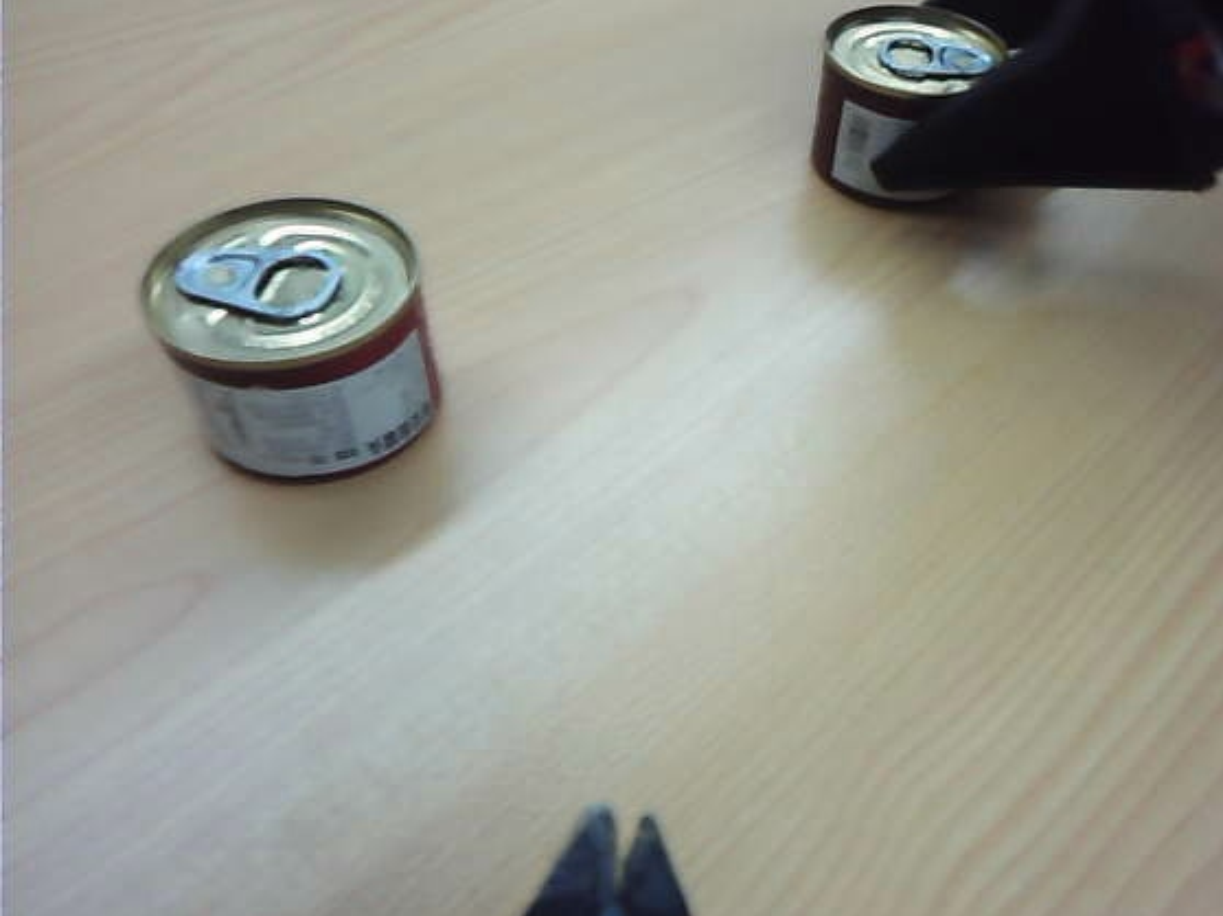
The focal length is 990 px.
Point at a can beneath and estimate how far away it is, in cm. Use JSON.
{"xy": [286, 303], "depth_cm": 20.2}
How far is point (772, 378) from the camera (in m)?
0.25
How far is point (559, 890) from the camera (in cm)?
8.4
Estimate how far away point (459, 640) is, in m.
0.20
